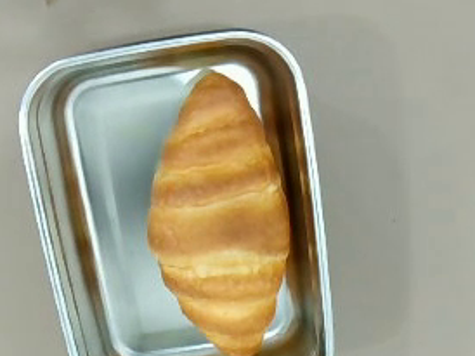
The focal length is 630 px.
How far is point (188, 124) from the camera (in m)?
0.296
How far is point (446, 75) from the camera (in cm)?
31.3
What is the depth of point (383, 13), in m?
0.305
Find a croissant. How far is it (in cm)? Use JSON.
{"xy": [219, 221], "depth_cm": 28.8}
